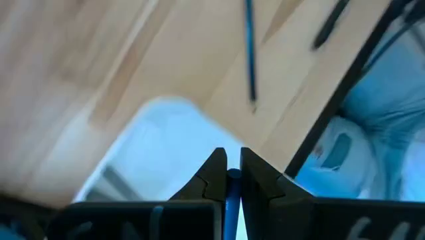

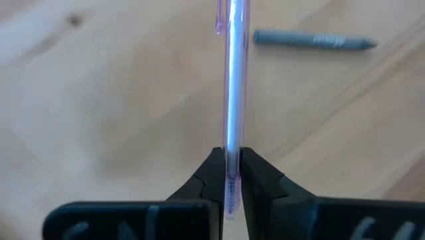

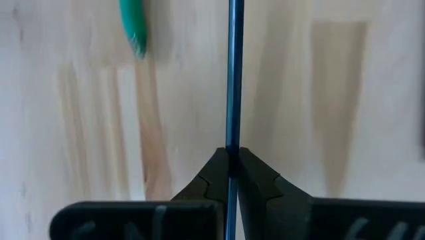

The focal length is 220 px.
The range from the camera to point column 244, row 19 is 10.7 centimetres.
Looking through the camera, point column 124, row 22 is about 10.2 centimetres away.
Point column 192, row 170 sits 11.3 centimetres from the camera.
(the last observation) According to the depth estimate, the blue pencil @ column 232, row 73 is 9.8 centimetres from the camera.
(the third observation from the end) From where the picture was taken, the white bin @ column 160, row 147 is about 21.2 centimetres away.
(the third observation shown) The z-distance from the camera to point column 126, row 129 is 11.0 centimetres.
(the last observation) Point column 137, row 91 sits 10.9 centimetres from the camera.
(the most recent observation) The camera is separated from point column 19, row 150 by 10.9 centimetres.
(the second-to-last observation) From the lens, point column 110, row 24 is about 12.3 centimetres away.
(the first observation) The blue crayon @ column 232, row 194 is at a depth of 9.3 centimetres.
